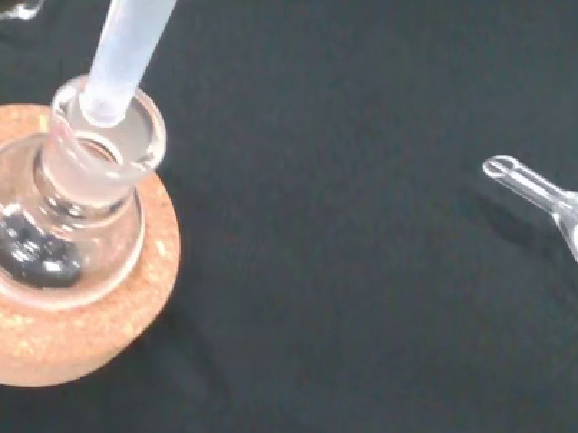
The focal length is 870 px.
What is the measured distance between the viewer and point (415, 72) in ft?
1.260

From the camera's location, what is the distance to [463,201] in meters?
0.367

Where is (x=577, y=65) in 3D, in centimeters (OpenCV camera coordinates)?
(14.0, -7.3, 43.8)

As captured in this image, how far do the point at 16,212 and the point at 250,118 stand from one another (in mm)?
123

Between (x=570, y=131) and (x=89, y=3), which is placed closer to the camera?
(x=89, y=3)

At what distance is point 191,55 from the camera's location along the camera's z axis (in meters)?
0.332

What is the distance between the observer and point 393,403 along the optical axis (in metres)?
0.312

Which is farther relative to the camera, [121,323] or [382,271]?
[382,271]

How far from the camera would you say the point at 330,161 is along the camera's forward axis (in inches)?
13.50

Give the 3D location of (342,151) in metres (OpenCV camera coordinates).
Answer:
(0.021, -0.026, 0.348)

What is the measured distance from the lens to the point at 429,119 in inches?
14.84

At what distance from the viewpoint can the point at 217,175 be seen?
31.6 centimetres

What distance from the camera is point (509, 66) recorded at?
0.415 metres

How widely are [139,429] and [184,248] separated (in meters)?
0.064

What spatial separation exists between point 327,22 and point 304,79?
0.110 feet

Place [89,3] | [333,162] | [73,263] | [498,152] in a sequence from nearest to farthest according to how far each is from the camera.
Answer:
[73,263], [89,3], [333,162], [498,152]

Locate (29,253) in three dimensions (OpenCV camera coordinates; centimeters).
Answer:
(-7.0, 1.0, 23.4)

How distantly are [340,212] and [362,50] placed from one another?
3.13 inches

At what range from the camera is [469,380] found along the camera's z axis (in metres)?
0.332

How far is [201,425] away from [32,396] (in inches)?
2.11

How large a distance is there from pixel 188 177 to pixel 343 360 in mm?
85

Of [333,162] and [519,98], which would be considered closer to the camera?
[333,162]

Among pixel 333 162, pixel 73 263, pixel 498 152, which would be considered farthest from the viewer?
pixel 498 152
